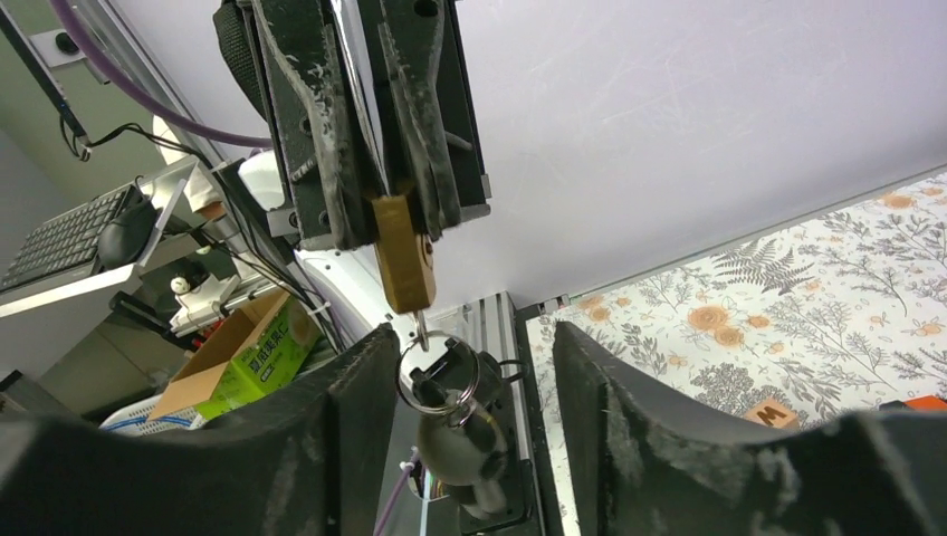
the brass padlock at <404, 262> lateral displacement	Left 0.6 inches.
